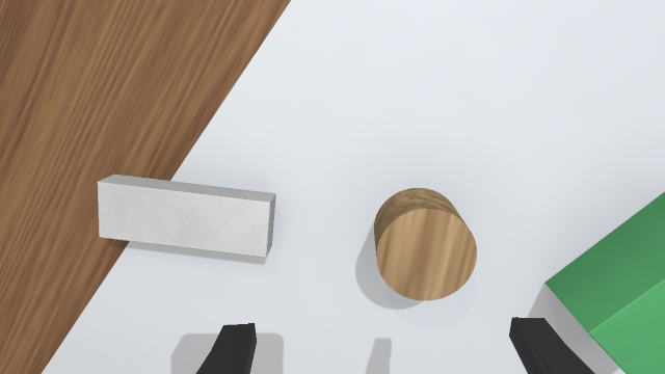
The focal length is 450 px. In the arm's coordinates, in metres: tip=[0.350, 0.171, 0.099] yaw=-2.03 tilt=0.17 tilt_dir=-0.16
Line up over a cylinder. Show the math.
Cylinder: pixel (423, 245)
Spot straight below the gripper: (370, 204)
Error right in the picture ≈ 0.021 m
Error up in the picture ≈ -0.008 m
Picture right, in the arm's axes = (cos(yaw), sin(yaw)) = (cos(-2.03), sin(-2.03)) = (-0.443, -0.896)
Picture up, in the arm's axes = (-sin(yaw), cos(yaw)) = (0.896, -0.443)
Move = error right × picture right + error up × picture up = 0.021 × (-0.443, -0.896) + (-0.008) × (0.896, -0.443) = (-0.016, -0.015) m
Goal = tip + move = (0.350, 0.171) + (-0.016, -0.015) = (0.334, 0.156) m
Length of the move = √((-0.016)² + (-0.015)²) = 0.022 m
Lined up before the move (within 0.02 m)? 0.022 ≥ 0.02, so no
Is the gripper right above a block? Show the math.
Block: pixel (186, 215)
Spot straight below the gripper: (370, 204)
Error right in the picture ≈ -0.082 m
Error up in the picture ≈ 0.001 m
Picture right, in the arm's axes = (cos(yaw), sin(yaw)) = (cos(-2.03), sin(-2.03)) = (-0.443, -0.896)
Picture up, in the arm's axes = (-sin(yaw), cos(yaw)) = (0.896, -0.443)
Move = error right × picture right + error up × picture up = -0.082 × (-0.443, -0.896) + 0.001 × (0.896, -0.443) = (0.037, 0.073) m
Goal = tip + move = (0.350, 0.171) + (0.037, 0.073) = (0.387, 0.244) m
Length of the move = √(0.037² + 0.073²) = 0.082 m
Lined up (within 0.02 m)? 0.082 ≥ 0.02, so no
